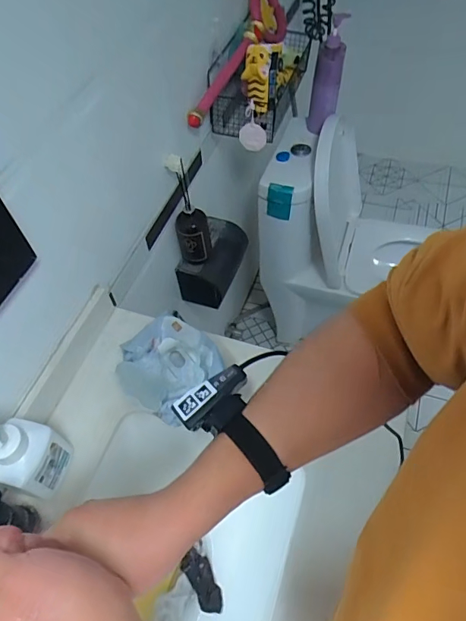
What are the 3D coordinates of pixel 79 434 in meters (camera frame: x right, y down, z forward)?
(-0.255, 0.205, 0.719)

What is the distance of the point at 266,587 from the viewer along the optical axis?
672 millimetres

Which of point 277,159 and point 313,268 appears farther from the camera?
point 313,268

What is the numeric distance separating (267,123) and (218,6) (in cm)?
33.8

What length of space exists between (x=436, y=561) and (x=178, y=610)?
1.793ft

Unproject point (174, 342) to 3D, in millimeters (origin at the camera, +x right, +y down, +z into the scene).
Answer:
(-95, 53, 716)

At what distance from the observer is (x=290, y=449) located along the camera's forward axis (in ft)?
1.19

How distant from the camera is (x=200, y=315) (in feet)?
5.85

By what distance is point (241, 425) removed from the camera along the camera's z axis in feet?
1.20

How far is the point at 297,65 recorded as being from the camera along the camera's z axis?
1.21 metres

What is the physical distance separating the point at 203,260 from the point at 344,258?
684 mm

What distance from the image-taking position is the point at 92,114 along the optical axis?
1.26 meters

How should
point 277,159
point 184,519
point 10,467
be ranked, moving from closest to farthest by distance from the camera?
1. point 184,519
2. point 10,467
3. point 277,159

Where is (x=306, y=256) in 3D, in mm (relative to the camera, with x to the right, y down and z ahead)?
(244, -176, 1463)

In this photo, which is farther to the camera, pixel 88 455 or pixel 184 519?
pixel 88 455

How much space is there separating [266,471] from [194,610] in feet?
1.50

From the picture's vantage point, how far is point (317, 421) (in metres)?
0.36

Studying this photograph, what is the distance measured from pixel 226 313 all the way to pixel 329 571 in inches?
51.01

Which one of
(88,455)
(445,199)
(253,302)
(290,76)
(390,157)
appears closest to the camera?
(88,455)

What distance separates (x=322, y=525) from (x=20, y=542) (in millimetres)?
418

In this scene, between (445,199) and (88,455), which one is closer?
(88,455)

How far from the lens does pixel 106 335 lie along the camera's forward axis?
0.79 meters

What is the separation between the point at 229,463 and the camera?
0.35 metres
